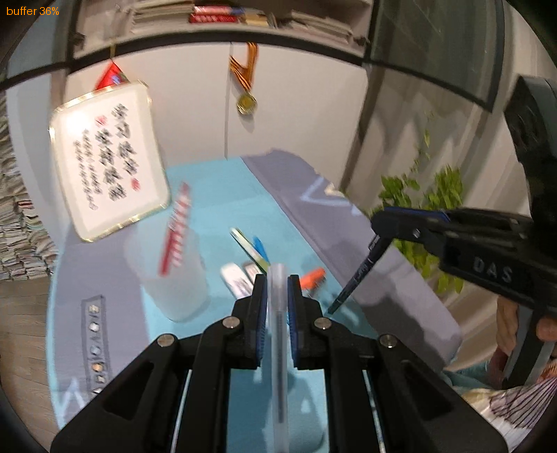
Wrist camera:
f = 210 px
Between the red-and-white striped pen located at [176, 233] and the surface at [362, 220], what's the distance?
33 cm
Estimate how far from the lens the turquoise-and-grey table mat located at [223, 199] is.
39 cm
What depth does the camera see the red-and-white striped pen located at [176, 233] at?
19 cm
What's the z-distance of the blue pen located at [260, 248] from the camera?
30 cm
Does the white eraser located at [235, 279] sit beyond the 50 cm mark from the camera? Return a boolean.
False
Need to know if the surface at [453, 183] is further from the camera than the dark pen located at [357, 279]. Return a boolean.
True
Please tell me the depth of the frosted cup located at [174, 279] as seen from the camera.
16 cm
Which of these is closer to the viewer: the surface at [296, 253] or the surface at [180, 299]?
The surface at [180, 299]
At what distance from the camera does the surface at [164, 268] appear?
20 cm
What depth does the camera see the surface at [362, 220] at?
39 cm
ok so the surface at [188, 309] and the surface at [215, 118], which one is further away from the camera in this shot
The surface at [215, 118]
